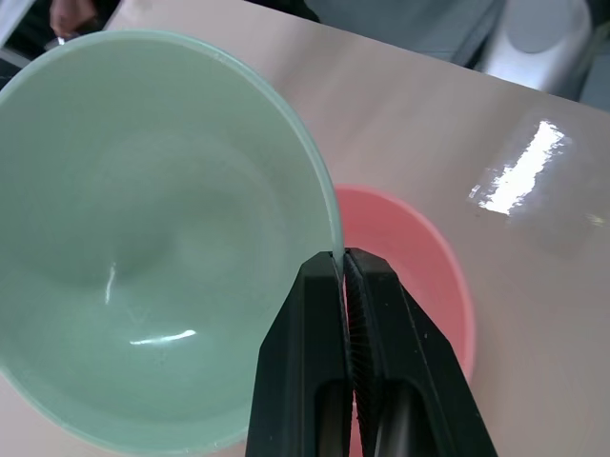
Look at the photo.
- Which of these is closer to the viewer: the point at [252, 140] or the point at [387, 342]?
[A] the point at [387, 342] [B] the point at [252, 140]
- A
- Between the point at [397, 149] and the point at [292, 63], which is at greater depth?
[A] the point at [397, 149] [B] the point at [292, 63]
- B
- Please tell me the depth of the point at [563, 156] as seen from the camera.
[A] 0.198 metres [B] 0.395 metres
- A
- Depth reading at the point at [78, 419]?
[A] 0.065 metres [B] 0.119 metres [C] 0.216 metres
- B
- The point at [177, 115] — depth?
[A] 0.177 metres [B] 0.121 metres [C] 0.258 metres
- B
